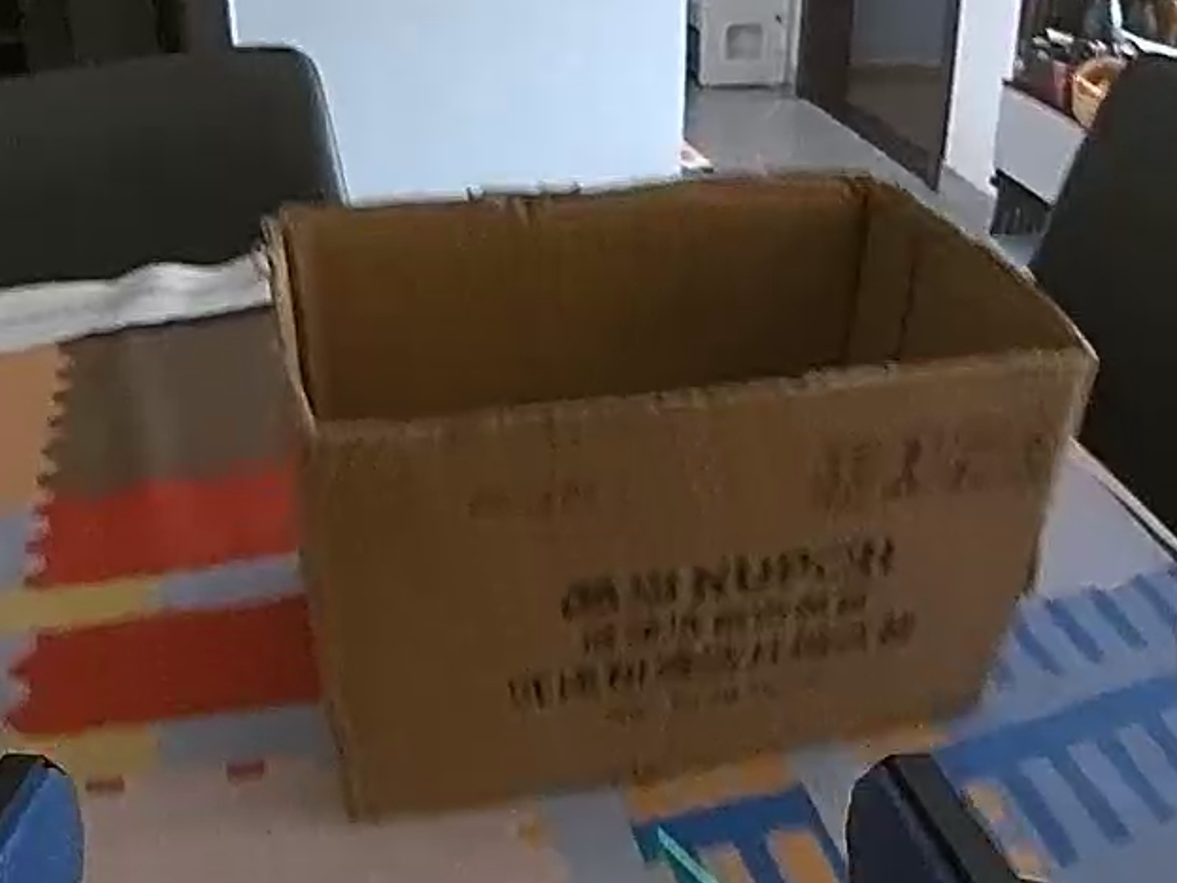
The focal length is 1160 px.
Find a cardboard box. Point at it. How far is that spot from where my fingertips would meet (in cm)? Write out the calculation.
Where the fingertips would meet: pixel (461, 763), depth ≈ 13.1 cm
Cardboard box: pixel (670, 476), depth ≈ 29.5 cm
Forward = object depth - fingertip depth = 29.5 - 13.1 = 16.4 cm
Right of the fingertips ≈ 5.3 cm
Down from the fingertips ≈ -3.1 cm
Total distance = sqrt(forward^2 + right^2 + down^2) = sqrt(16.4^2 + 5.3^2 + (-3.1)^2) = 17.5 cm
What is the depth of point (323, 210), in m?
0.391
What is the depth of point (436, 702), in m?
0.329
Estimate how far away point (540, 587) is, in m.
0.309
